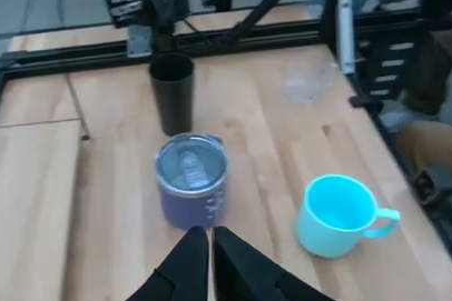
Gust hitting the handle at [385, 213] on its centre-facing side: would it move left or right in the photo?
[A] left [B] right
B
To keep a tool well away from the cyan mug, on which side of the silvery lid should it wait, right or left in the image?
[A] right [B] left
B
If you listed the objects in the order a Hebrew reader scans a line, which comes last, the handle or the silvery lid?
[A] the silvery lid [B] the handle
A
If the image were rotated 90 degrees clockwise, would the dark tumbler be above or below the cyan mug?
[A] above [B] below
A
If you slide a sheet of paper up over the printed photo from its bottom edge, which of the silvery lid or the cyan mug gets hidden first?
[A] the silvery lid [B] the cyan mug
B
